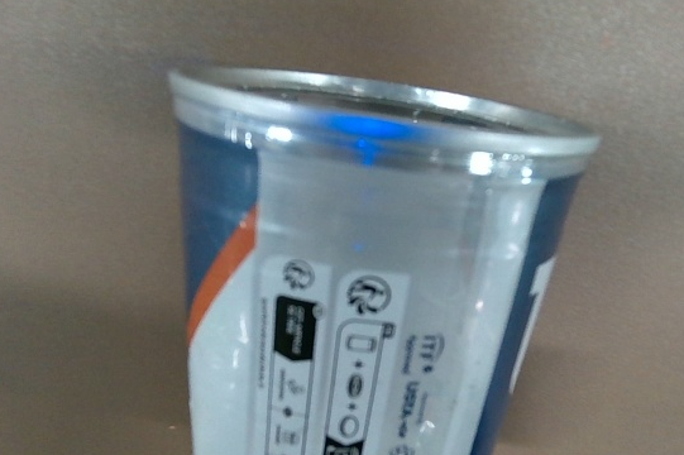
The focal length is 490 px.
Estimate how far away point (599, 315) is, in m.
0.139
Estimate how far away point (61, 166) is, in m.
0.134
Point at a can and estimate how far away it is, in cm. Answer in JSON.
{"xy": [373, 223], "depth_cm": 6.8}
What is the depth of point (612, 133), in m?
0.118
